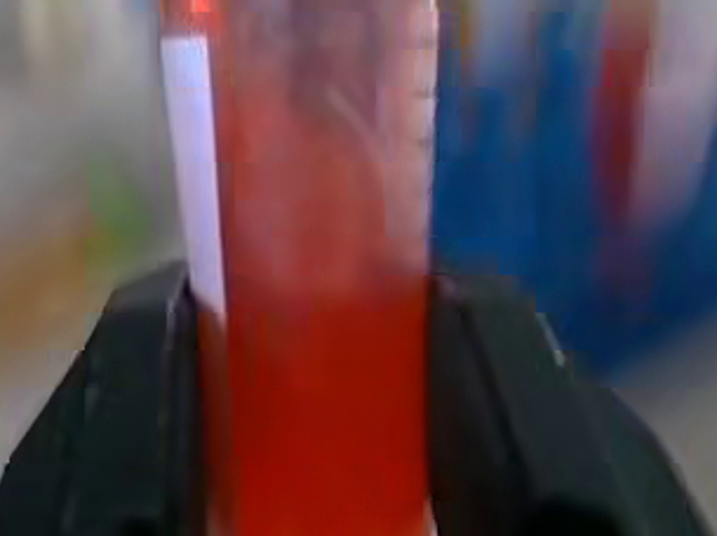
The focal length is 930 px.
<question>What's the z-distance of the surface at [429, 1] from the camera? Roughly is fine.</question>
<answer>It's 8 centimetres away.</answer>
<question>If I'm looking through this camera, how far away is the surface at [429, 64]? Roughly is fine.</question>
<answer>Estimated at 9 centimetres.</answer>
<question>If you stretched a string from the surface at [621, 527] straight to the surface at [429, 1], how long would it be? Roughly is fine.</question>
<answer>About 5 centimetres apart.</answer>
